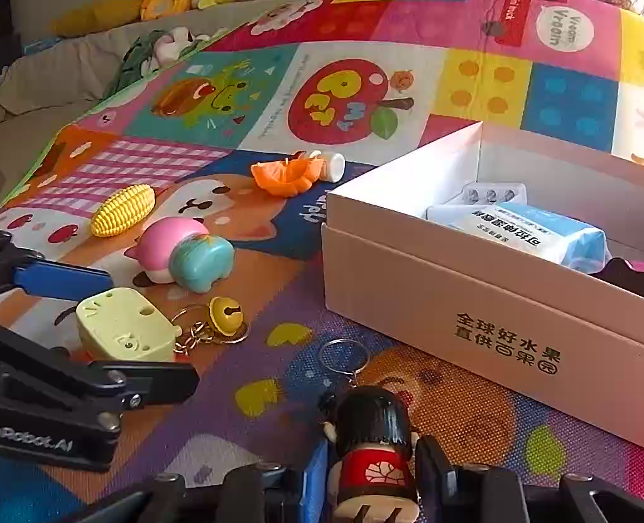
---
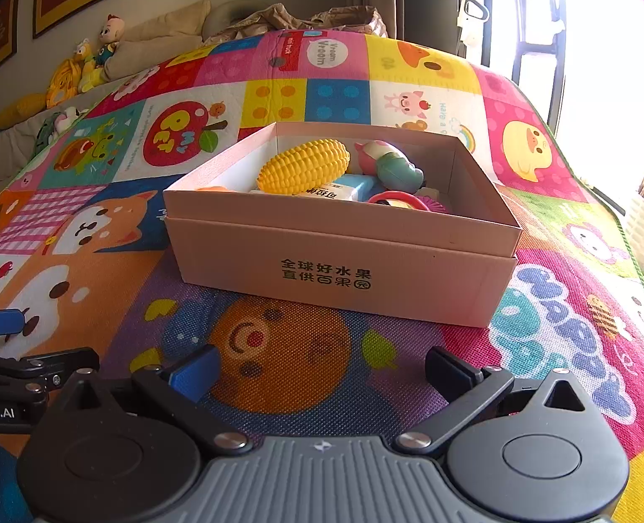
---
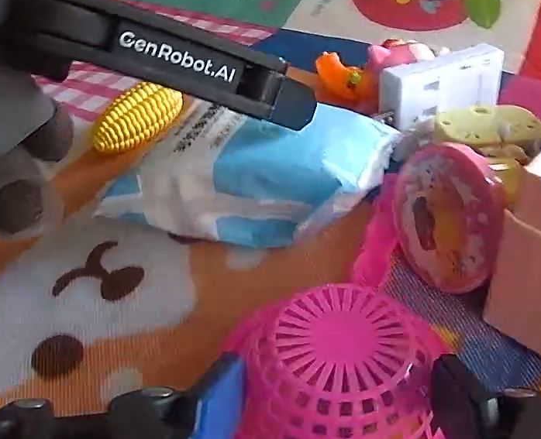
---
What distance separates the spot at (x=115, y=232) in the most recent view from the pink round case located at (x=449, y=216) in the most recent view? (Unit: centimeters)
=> 15.6 cm
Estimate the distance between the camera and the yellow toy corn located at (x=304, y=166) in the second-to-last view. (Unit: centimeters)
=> 19.7 cm
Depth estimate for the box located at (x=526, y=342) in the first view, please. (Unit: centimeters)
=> 17.9 cm
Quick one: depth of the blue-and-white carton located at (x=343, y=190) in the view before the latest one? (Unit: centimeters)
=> 21.2 cm
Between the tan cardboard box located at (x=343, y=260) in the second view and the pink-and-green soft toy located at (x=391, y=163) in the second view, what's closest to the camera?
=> the tan cardboard box
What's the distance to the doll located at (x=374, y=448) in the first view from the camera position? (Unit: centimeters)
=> 11.9 cm
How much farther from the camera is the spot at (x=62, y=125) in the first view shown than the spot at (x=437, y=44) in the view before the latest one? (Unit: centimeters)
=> 53.9 cm
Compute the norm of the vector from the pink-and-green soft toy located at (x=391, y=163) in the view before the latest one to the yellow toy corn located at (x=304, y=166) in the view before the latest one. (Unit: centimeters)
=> 8.0 cm
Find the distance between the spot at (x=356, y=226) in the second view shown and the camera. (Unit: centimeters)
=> 15.0 cm
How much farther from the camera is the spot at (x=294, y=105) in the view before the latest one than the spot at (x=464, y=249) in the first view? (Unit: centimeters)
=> 26.3 cm
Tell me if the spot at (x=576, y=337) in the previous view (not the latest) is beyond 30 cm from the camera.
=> nope
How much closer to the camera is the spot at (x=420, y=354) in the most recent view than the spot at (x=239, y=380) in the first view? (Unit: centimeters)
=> 8.8 cm
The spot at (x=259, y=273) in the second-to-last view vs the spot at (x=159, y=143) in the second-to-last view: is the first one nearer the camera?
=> yep
